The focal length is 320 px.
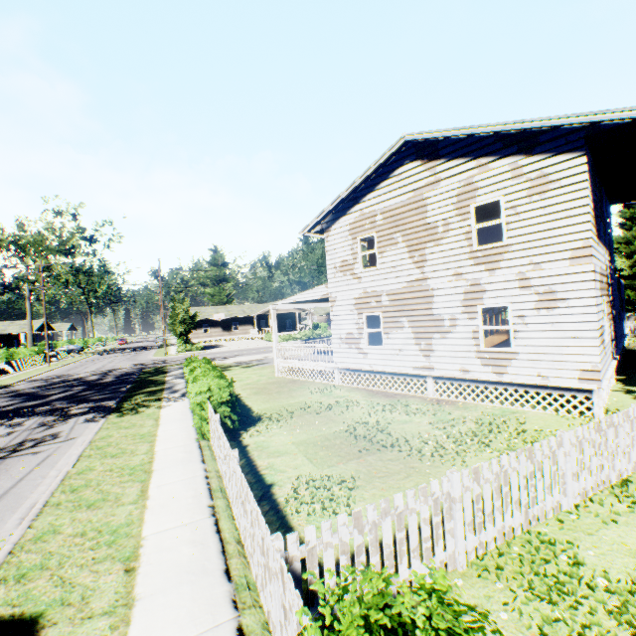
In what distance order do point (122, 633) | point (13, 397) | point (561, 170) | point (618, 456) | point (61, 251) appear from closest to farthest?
point (122, 633)
point (618, 456)
point (561, 170)
point (13, 397)
point (61, 251)

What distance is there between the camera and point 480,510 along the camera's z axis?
4.43 metres

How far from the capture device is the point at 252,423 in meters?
10.8

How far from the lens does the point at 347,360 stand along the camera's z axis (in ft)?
51.0

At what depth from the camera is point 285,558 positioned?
329 centimetres

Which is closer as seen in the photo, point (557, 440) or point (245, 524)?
point (245, 524)

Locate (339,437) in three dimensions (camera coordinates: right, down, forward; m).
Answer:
(0.61, 3.44, 9.15)

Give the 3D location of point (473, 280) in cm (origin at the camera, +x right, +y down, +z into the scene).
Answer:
(546, -131, 1116)

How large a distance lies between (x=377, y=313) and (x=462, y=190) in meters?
5.75

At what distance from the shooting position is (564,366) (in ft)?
31.0

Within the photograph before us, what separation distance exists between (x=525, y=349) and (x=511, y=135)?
6.81 metres

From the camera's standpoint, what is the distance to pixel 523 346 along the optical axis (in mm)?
10195

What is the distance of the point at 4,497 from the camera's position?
716 centimetres

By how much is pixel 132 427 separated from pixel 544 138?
16227mm

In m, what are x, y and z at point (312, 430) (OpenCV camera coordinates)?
(-0.17, 3.50, 9.86)

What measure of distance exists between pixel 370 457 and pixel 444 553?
3.60 metres

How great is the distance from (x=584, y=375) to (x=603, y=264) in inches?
197

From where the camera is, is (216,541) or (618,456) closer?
(216,541)

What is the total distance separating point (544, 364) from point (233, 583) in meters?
10.1

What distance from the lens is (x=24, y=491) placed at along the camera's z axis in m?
7.37

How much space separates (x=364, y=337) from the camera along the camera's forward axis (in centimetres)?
1472

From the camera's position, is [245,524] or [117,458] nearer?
[245,524]

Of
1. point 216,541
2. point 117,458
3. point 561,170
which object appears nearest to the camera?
point 216,541
